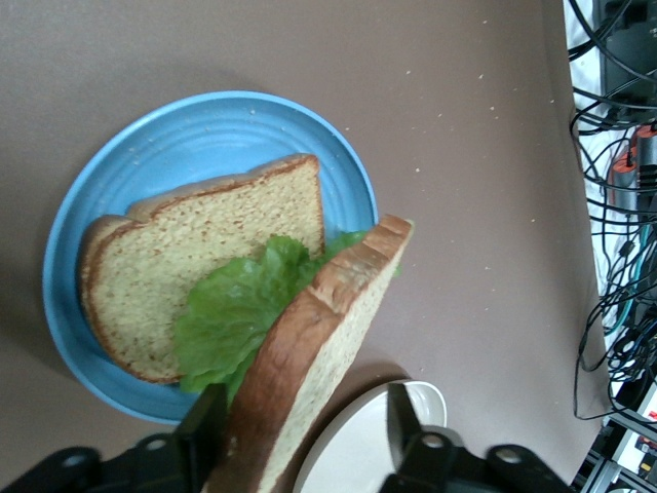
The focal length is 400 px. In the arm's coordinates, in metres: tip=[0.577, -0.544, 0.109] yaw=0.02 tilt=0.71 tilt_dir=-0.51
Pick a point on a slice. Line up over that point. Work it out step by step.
Slice: at (142, 259)
Spot straight below the gripper: (240, 329)
Error right in the picture ≈ -0.034 m
Error up in the picture ≈ 0.042 m
Picture right, in the arm's axes = (cos(yaw), sin(yaw)) = (cos(0.02), sin(0.02)) = (1.000, 0.020)
Picture up, in the arm's axes = (-sin(yaw), cos(yaw)) = (-0.020, 1.000)
Move = error right · picture right + error up · picture up = -0.034 · (1.000, 0.020) + 0.042 · (-0.020, 1.000) = (-0.035, 0.041) m
New position = tip + move = (0.577, -0.544) + (-0.035, 0.041) = (0.542, -0.503) m
Length of the move = √((-0.035)² + 0.041²) = 0.054 m
Already lined up (within 0.02 m)? 0.054 ≥ 0.02, so no
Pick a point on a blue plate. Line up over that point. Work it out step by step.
Blue plate: at (206, 136)
Spot straight below the gripper: (240, 329)
Error right in the picture ≈ 0.014 m, after correcting for the viewing angle (in raw pixels, the point is left of the landing spot)
Error up in the picture ≈ 0.094 m
Picture right, in the arm's axes = (cos(yaw), sin(yaw)) = (cos(0.02), sin(0.02)) = (1.000, 0.020)
Picture up, in the arm's axes = (-sin(yaw), cos(yaw)) = (-0.020, 1.000)
Move = error right · picture right + error up · picture up = 0.014 · (1.000, 0.020) + 0.094 · (-0.020, 1.000) = (0.012, 0.094) m
New position = tip + move = (0.577, -0.544) + (0.012, 0.094) = (0.589, -0.450) m
Length of the move = √(0.012² + 0.094²) = 0.095 m
Already lined up (within 0.02 m)? 0.095 ≥ 0.02, so no
